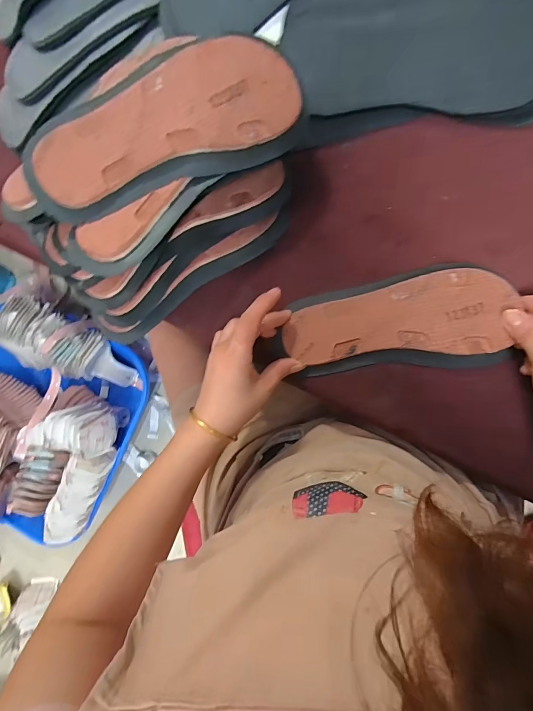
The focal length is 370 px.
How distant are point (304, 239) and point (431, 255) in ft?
0.445

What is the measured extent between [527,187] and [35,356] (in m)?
1.075

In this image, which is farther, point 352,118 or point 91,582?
point 352,118

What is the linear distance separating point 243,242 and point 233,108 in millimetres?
119

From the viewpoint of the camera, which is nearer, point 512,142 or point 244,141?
point 244,141

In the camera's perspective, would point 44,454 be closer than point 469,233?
No

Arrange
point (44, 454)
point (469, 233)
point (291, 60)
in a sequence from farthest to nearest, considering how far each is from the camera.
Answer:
point (44, 454)
point (469, 233)
point (291, 60)

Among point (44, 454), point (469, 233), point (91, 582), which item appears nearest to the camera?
point (91, 582)

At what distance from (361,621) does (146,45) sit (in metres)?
0.505

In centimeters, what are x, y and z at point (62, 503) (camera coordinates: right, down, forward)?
(-50.6, 36.8, 92.0)

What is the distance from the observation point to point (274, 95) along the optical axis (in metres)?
0.317

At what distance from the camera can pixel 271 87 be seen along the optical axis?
31.5cm

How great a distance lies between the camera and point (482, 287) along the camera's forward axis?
0.356m

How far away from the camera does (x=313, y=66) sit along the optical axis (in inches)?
13.90

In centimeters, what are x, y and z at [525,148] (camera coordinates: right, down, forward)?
(25.8, -20.6, 36.9)

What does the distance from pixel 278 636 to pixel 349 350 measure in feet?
0.861

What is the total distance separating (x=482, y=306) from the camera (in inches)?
13.97

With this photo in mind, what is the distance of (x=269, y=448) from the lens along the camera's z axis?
45.4 cm

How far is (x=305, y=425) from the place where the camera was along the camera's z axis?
478mm

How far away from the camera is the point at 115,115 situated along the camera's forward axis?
31.2cm

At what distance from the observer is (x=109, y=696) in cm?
16.8

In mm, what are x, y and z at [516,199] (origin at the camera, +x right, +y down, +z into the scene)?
(253, -157, 375)

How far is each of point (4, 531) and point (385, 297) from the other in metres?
1.418
